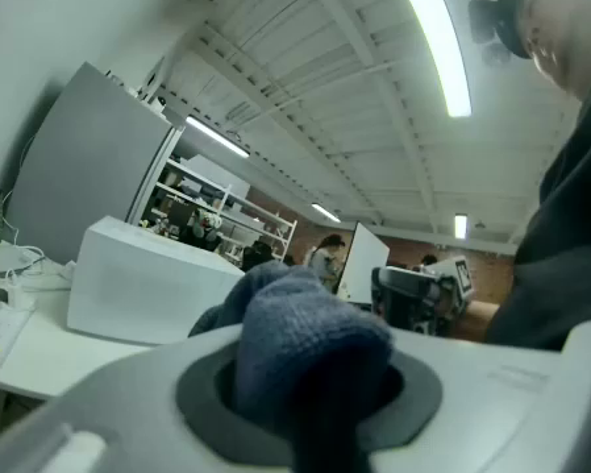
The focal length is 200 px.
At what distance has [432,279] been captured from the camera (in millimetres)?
224

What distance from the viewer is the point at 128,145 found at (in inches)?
23.51

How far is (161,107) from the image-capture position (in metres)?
0.763

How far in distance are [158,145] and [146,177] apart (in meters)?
0.145

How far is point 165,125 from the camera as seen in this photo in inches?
27.10

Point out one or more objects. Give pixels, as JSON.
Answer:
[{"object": "microwave", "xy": [150, 282]}]

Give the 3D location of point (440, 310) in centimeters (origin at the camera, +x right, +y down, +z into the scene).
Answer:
(19.0, 10.0, 22.4)

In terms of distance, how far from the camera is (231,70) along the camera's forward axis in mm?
1719

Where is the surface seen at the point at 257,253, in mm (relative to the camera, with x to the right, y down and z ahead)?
(-533, 243, 2753)

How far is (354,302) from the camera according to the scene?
2139 millimetres

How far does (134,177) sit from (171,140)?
228 mm

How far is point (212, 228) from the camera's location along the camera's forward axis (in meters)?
2.035

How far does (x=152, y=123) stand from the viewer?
2.106ft
